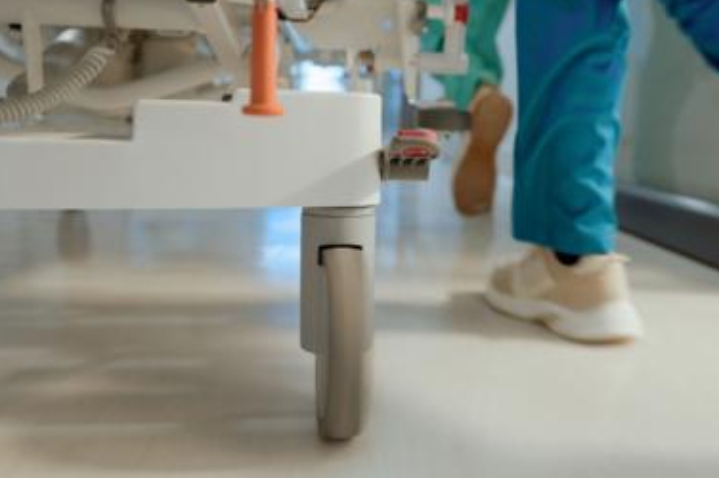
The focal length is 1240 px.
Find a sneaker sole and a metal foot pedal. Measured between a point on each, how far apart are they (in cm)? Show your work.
Sneaker sole: at (574, 320), depth: about 158.3 cm
Metal foot pedal: at (410, 155), depth: about 116.7 cm
Difference across the image: about 27.9 cm
Depth difference = 158.3 - 116.7 = 41.6 cm
Total distance = sqrt(difference across the image^2 + depth difference^2) = sqrt(27.9^2 + 41.6^2) = 50.1 cm
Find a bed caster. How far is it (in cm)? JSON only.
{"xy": [339, 314], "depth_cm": 117.4}
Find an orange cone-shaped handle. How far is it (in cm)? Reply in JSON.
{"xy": [264, 62], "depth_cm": 101.7}
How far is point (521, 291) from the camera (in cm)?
167.9
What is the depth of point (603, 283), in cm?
159.5
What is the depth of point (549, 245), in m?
1.637
